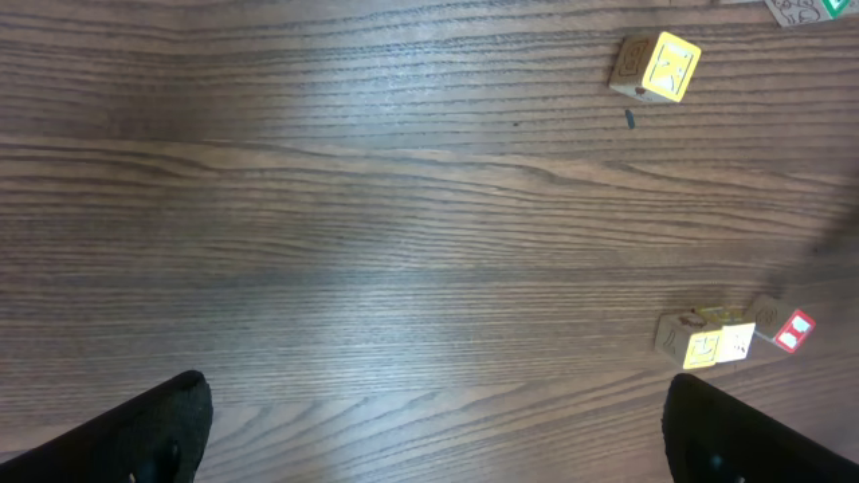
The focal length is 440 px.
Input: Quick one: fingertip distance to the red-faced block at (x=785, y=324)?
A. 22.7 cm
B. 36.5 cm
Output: B. 36.5 cm
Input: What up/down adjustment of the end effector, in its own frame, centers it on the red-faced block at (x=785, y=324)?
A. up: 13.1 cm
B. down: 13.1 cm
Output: B. down: 13.1 cm
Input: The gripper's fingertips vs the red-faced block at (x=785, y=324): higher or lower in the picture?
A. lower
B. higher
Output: A. lower
